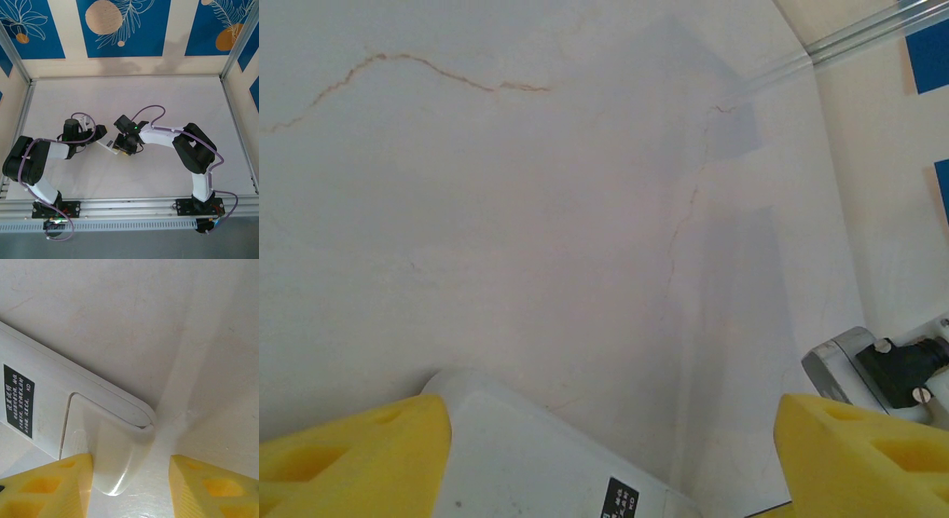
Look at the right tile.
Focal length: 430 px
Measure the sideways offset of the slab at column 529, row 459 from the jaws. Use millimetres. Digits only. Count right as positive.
-22
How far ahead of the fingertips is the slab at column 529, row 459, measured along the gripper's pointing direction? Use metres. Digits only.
0.01
